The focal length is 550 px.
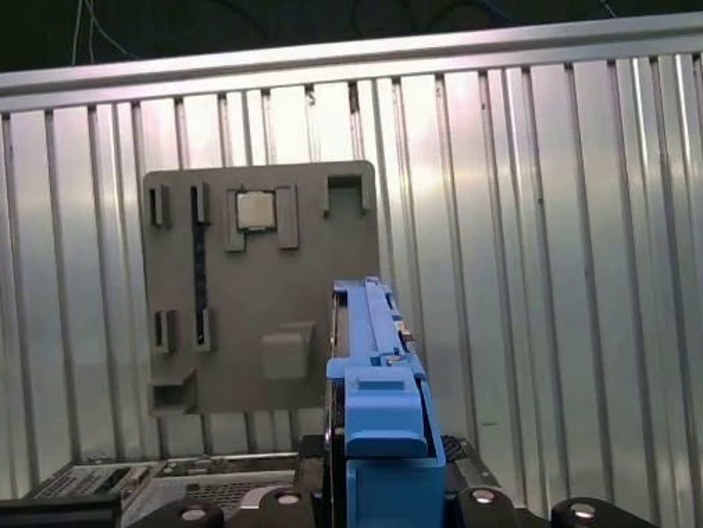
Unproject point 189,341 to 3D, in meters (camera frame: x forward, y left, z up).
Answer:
(0.487, 0.143, -0.068)

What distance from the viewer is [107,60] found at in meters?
1.33

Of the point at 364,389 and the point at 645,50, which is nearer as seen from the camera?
the point at 364,389

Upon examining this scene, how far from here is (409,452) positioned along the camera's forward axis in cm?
12.0

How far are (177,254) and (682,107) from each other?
1.586 ft

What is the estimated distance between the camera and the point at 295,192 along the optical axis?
0.48 metres

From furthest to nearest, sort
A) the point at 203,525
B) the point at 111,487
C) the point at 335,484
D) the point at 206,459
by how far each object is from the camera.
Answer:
the point at 206,459 > the point at 111,487 > the point at 335,484 > the point at 203,525

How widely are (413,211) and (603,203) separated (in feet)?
0.58

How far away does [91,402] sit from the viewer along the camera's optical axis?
496 mm

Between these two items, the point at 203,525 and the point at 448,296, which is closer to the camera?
the point at 203,525

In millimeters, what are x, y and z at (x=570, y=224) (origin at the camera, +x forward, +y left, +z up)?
(508, -201, 36)

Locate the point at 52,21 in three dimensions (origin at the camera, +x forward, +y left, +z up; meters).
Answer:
(1.326, 0.744, 0.603)

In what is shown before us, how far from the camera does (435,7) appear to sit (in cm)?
134.1

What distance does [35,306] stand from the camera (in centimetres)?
49.4

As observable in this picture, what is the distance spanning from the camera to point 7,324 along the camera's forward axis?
493 mm

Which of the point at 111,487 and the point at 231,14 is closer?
the point at 111,487

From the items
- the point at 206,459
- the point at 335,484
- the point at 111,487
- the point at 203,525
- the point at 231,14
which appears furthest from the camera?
the point at 231,14

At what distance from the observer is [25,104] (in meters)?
0.49

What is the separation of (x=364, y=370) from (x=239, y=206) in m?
0.36

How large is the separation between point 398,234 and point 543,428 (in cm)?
22.2

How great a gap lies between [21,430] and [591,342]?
0.53 metres

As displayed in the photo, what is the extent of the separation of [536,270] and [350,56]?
0.26 m

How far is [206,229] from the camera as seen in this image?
1.598 feet
